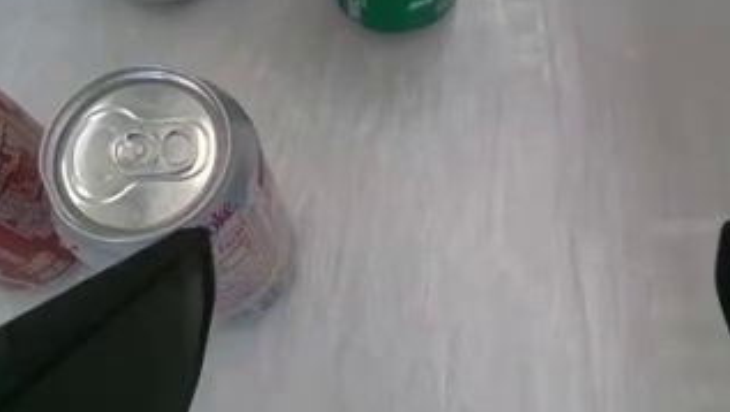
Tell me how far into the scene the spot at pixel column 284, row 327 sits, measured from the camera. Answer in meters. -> around 0.32m
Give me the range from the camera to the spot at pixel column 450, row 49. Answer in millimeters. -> around 358mm
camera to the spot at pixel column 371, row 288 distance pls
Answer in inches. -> around 13in
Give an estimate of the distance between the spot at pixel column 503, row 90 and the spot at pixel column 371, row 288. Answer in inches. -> around 4in
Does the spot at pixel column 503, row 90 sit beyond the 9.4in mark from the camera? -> yes
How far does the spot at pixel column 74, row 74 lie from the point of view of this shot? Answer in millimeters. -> around 359mm
